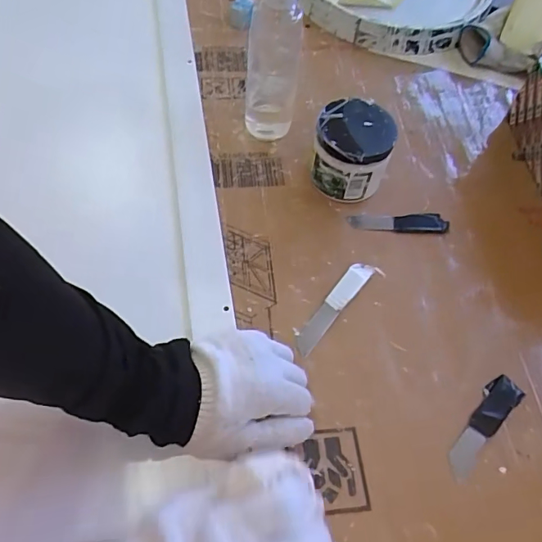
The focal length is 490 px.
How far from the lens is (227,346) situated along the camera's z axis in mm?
399

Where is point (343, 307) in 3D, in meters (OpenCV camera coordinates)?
(0.069, 0.035, 0.469)

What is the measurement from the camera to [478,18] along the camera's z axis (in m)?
0.639

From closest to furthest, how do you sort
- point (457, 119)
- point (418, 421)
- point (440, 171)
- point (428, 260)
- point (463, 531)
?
point (463, 531) < point (418, 421) < point (428, 260) < point (440, 171) < point (457, 119)

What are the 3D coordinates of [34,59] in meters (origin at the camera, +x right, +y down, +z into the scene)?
(-0.429, -0.384, 0.893)

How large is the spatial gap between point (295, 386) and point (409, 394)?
0.114 meters

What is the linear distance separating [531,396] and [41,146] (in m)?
0.987

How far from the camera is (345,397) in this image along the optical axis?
0.426m

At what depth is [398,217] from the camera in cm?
52.5

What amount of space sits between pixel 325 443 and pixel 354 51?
0.492m

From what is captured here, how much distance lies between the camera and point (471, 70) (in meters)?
0.638

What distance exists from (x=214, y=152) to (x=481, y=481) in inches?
16.42

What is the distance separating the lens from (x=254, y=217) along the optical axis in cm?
52.0

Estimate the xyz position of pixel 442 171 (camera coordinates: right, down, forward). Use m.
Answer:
(0.193, -0.112, 0.554)

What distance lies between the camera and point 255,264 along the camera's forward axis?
49.2 cm

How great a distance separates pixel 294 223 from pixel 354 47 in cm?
28.2

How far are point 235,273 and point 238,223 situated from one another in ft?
0.197

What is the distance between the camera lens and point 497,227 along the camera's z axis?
0.522 metres

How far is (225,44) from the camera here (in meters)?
0.636

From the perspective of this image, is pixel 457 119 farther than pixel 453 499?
Yes

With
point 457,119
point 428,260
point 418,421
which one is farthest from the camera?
point 457,119

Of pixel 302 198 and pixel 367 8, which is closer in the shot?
pixel 302 198

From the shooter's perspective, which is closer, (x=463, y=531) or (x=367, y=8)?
(x=463, y=531)
